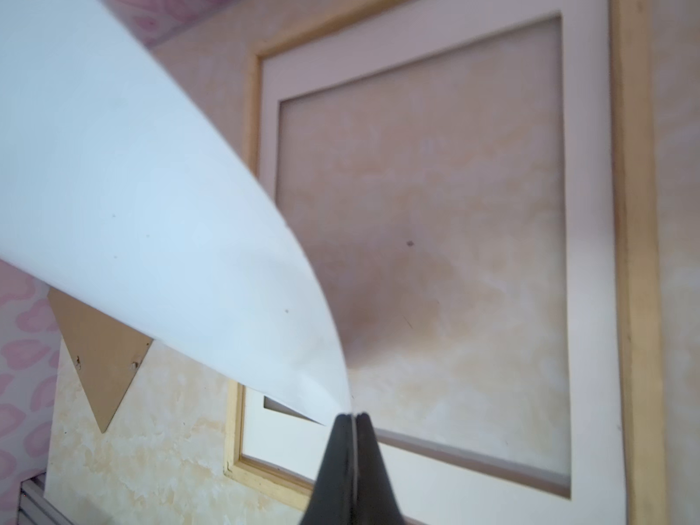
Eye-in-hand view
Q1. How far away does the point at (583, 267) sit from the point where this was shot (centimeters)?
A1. approx. 19.6 centimeters

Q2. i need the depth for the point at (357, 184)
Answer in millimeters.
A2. approx. 276 millimeters

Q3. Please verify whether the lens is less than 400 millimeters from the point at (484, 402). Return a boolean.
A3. true

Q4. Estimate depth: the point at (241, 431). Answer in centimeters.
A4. approx. 31.2 centimeters

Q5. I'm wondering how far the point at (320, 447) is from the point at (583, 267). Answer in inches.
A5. approx. 10.0 inches

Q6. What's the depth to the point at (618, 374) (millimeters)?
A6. approx. 184 millimeters

